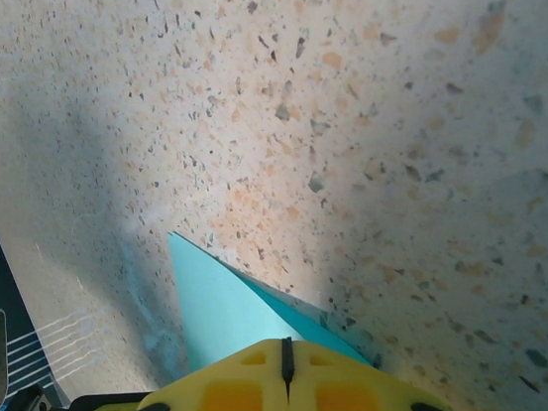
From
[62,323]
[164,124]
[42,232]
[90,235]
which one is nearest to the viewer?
[164,124]

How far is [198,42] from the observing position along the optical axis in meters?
0.10

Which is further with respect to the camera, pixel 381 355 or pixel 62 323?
pixel 62 323

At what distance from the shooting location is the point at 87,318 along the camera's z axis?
0.32m

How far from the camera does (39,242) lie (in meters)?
0.37

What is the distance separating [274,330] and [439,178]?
6.8cm

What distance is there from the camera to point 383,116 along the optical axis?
6.9cm

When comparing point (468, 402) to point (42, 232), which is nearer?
point (468, 402)

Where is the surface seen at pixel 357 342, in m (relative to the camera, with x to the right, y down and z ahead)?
(0.020, 0.033, 0.091)

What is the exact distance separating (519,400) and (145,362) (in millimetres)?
213

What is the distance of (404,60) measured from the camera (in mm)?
63

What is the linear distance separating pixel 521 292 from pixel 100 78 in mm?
153

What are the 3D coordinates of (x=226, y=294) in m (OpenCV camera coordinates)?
(-0.016, 0.030, 0.129)

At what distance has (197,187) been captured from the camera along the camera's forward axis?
0.12 meters

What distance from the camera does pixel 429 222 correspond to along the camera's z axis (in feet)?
0.22

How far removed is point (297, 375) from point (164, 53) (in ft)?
0.31

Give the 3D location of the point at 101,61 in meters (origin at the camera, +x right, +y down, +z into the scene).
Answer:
(-0.064, -0.053, 0.146)

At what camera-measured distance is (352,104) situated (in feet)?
0.24

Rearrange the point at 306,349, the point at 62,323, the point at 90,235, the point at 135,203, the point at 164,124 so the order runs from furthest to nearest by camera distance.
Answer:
the point at 62,323, the point at 90,235, the point at 135,203, the point at 164,124, the point at 306,349

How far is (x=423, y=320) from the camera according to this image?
0.247 feet

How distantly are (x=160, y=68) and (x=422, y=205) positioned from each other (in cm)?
8.8

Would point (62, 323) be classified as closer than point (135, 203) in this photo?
No

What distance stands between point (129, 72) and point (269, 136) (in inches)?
2.71
